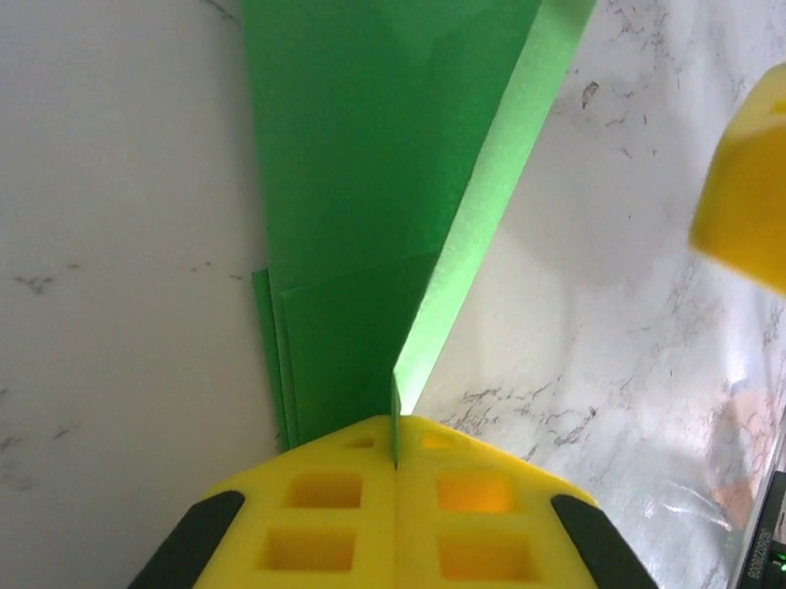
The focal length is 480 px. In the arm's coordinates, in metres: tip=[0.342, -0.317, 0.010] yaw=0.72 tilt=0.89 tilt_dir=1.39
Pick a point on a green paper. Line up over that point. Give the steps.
Green paper: pixel (394, 129)
Going straight down, the gripper lands at: (384, 438)
Error right in the image ≈ -0.003 m
Error up in the image ≈ 0.060 m
Image right, in the arm's axes = (cos(yaw), sin(yaw)) = (cos(0.72), sin(0.72)) = (0.752, 0.659)
Image up, in the arm's axes = (-sin(yaw), cos(yaw)) = (-0.659, 0.752)
Move = error right × image right + error up × image up = -0.003 × (0.752, 0.659) + 0.060 × (-0.659, 0.752) = (-0.042, 0.043) m
New position = tip + move = (0.342, -0.317) + (-0.042, 0.043) = (0.300, -0.274) m
Distance to move = √((-0.042)² + 0.043²) = 0.060 m
Lined up already (within 0.02 m)? 0.060 ≥ 0.02, so no
